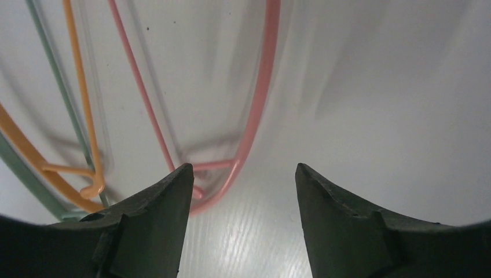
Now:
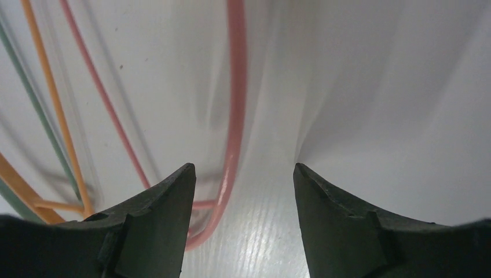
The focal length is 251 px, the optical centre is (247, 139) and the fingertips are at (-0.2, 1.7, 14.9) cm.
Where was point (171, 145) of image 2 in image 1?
[189, 107]
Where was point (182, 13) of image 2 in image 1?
out of view
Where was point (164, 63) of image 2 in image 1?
[191, 26]
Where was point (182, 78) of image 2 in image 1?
[207, 40]
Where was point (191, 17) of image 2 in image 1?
out of view
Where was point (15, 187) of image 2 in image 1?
[22, 150]
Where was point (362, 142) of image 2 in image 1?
[369, 97]
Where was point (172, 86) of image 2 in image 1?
[196, 48]
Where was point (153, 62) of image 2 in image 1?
[180, 25]
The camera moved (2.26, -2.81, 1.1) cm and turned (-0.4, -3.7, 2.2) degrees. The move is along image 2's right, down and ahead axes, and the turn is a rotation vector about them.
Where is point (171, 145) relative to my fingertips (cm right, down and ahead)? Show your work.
In image 1: (189, 107)
Lens distortion: small
Corrected for the turn = (189, 107) rotated by (0.4, 3.7, -2.2) degrees = (205, 108)
Disparity in y = 108 - 145 = -37 px
Pixels from centre = 108 - 139 = -31 px
Depth = (focal length * move down - pixels from centre * move ahead) / disparity = (251 * (-2.81) - (-31) * 1.1) / (-37) = (-705.31 - (-34.1)) / (-37) = -671.21 / (-37) = 18.1 cm
Right of the camera = (x - centre x) * depth / focal length = (171 - 247) * 18.1 / 251 = -5.5 cm
Down from the camera = (y - centre y) * depth / focal length = (145 - 139) * 18.1 / 251 = 0.4 cm
From the fingertips = (right, down, depth) - fingertips = (-5.5, 0.4, 18.1) - (-0.2, 1.7, 14.9) = (-5.3, -1.3, 3.2) cm
If I closed now, would that point be between the fingertips? no
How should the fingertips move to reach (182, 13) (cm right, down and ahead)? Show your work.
In image 1: out of view, so can't triangulate
Estimated depth ≈ 14.1 cm
Right of the camera = (x - centre x) * depth / focal length = (182 - 247) * 14.1 / 251 = -3.7 cm
Down from the camera = (y - centre y) * depth / focal length = (13 - 139) * 14.1 / 251 = -7.1 cm
From the fingertips = (right, down, depth) - fingertips = (-3.7, -7.1, 14.1) - (-0.2, 1.7, 14.9) = (-3.5, -8.8, -0.8) cm
If I closed now, would that point be between the fingertips? no
